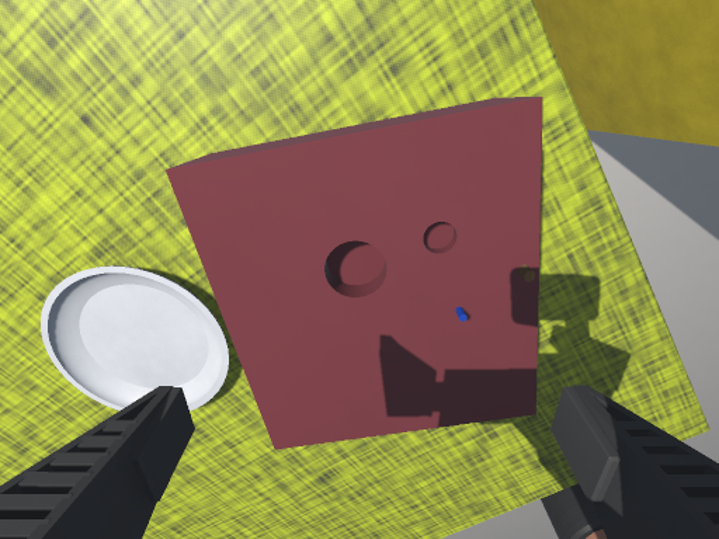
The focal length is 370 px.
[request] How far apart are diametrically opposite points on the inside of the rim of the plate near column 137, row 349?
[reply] 123 mm
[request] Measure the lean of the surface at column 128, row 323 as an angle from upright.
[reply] 90 deg
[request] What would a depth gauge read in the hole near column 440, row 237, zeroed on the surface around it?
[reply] 7 mm
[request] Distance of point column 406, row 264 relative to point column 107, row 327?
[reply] 232 mm
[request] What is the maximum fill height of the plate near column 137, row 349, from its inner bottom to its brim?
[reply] 11 mm
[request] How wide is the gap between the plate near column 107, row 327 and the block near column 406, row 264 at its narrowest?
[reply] 28 mm
